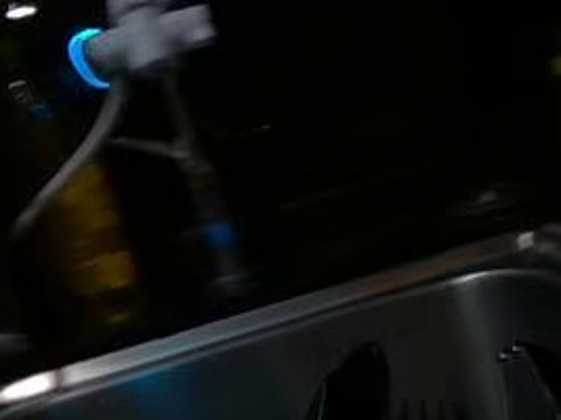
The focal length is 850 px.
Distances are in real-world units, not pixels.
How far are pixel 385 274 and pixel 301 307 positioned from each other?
77 mm

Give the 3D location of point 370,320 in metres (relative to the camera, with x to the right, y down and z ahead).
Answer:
(0.075, 0.091, 0.691)

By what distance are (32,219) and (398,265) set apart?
0.317 meters

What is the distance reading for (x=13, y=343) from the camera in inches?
27.89

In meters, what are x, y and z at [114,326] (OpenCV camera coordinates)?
(-0.144, 0.103, 0.759)

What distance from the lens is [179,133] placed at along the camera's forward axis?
75.4cm

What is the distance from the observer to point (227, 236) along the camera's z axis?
0.707 m

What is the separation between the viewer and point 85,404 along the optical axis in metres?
0.697

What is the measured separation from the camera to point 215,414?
2.278 ft

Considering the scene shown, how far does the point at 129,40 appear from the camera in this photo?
577 mm

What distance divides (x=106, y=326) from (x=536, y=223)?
38.7cm

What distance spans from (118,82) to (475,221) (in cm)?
32.8

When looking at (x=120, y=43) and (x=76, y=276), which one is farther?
(x=76, y=276)

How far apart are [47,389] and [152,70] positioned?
28.5 cm

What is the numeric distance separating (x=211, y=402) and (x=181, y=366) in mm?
38

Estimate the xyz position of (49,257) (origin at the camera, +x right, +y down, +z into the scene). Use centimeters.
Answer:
(-20.6, 4.3, 78.7)

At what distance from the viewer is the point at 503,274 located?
2.182 ft

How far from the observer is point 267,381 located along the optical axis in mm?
692

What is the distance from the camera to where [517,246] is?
0.703m

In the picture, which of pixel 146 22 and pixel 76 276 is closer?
pixel 146 22
